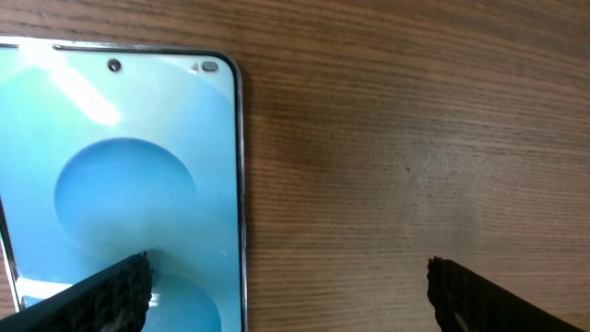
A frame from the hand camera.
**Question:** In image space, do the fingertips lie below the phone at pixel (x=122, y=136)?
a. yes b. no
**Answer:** a

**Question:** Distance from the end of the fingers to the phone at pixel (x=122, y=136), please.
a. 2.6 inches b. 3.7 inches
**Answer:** a

